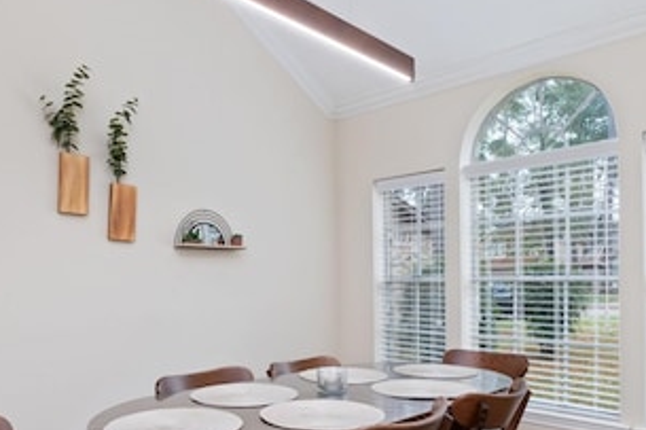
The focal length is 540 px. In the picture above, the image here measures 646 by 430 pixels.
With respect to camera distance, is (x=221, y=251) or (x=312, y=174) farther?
(x=312, y=174)

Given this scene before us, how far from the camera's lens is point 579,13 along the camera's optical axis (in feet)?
11.4

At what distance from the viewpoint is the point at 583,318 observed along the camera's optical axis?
3.45 m

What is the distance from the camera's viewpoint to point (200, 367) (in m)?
3.62

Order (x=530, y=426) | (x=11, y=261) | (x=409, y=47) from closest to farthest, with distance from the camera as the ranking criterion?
(x=11, y=261) < (x=530, y=426) < (x=409, y=47)

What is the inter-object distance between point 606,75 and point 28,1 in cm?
335

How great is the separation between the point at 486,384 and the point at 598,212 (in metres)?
1.56

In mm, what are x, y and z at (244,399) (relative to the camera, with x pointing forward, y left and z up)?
(2080, 320, -748)

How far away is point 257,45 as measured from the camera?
435 cm

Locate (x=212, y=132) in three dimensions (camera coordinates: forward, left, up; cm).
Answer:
(393, 80, 56)

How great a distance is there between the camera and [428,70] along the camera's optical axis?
4.18m

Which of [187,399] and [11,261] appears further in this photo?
[11,261]

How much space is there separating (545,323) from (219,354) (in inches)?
87.8

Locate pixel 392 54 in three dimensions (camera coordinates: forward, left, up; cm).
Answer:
(264, -31, 71)

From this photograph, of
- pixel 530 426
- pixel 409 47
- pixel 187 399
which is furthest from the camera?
pixel 409 47

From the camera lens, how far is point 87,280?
10.3ft

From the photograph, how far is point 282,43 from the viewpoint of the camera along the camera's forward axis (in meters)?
4.46

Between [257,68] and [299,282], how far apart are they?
1.70 meters

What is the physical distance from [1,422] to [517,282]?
3.23m

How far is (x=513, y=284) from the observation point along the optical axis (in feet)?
12.5

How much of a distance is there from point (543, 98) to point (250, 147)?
2050 mm

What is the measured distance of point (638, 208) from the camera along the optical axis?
325 centimetres

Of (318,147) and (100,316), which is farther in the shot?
(318,147)
